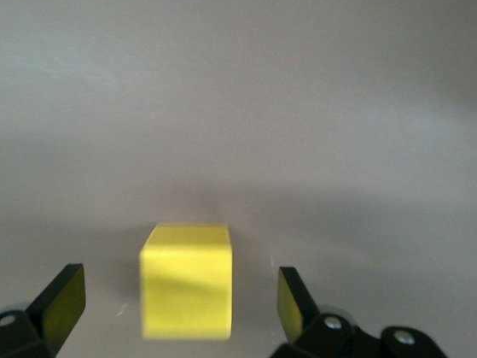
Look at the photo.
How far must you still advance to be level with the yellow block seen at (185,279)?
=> roughly 15 mm
